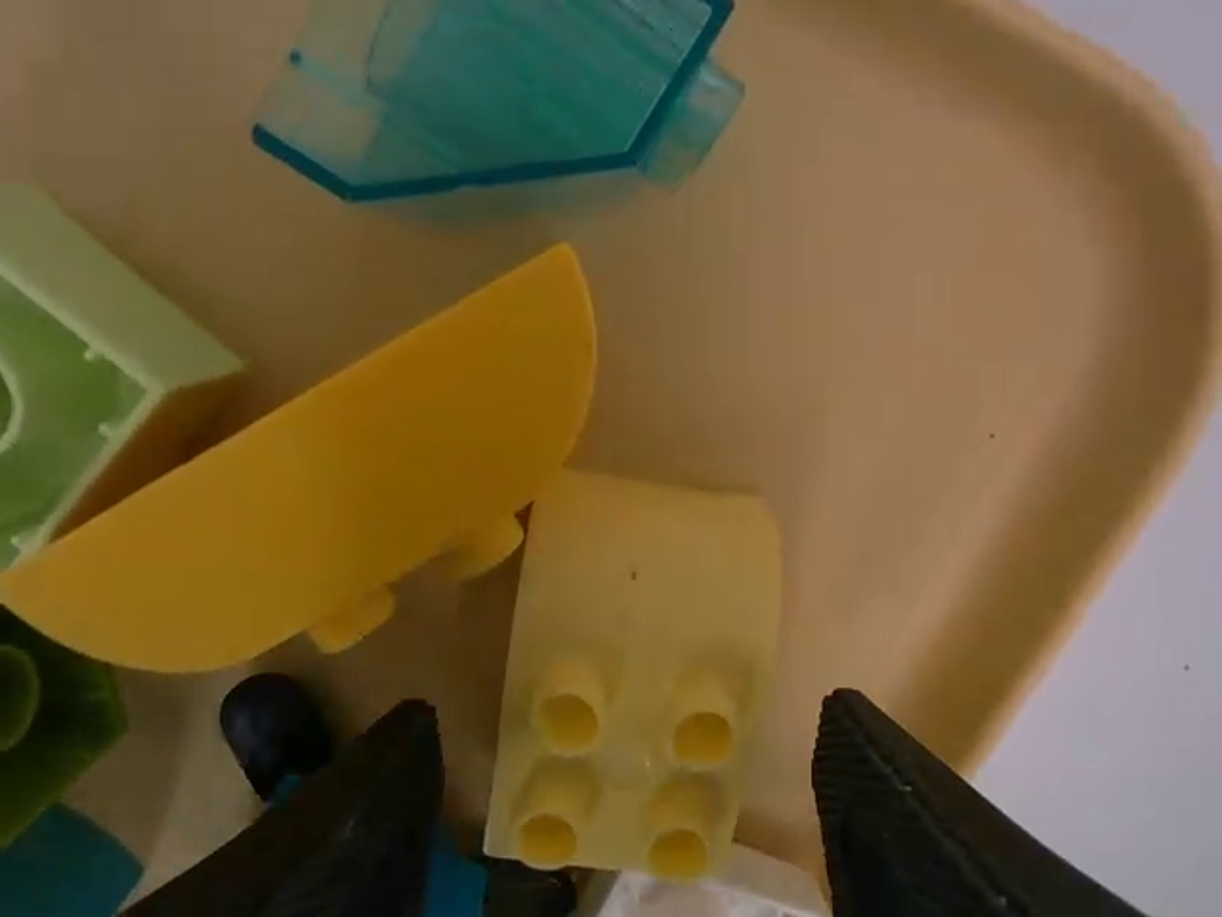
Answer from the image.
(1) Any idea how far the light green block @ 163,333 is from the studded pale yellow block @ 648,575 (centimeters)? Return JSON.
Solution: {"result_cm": 6.4}
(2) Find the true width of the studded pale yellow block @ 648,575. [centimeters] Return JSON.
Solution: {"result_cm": 3.3}
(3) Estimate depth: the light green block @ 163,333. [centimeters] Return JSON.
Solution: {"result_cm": 8.6}
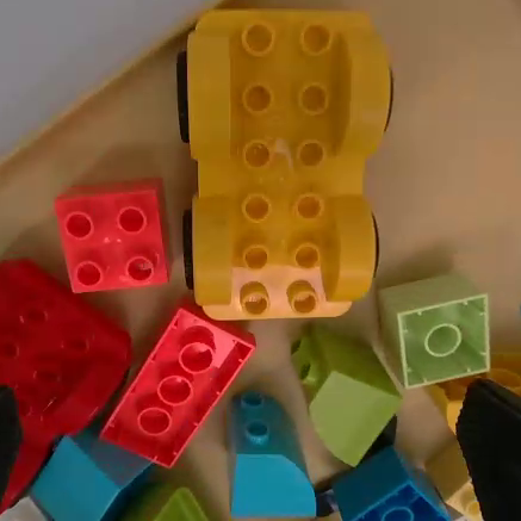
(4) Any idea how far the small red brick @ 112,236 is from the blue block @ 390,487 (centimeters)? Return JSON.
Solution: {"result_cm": 14.5}
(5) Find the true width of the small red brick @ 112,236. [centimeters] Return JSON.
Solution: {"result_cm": 3.4}
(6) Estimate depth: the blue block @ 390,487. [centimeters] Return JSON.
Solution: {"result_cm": 18.3}
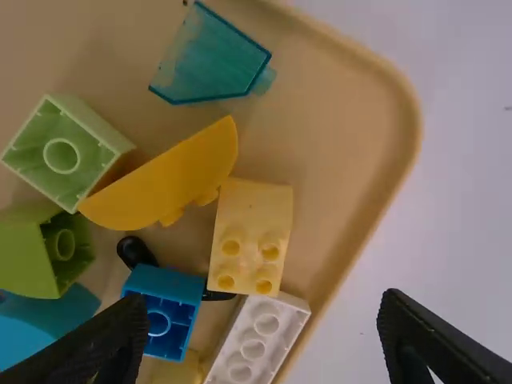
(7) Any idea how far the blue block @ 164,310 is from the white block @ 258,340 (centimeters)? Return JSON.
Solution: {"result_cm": 5.3}
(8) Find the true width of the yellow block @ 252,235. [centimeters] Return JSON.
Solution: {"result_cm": 3.2}
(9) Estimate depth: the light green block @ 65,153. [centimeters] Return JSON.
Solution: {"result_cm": 11.8}
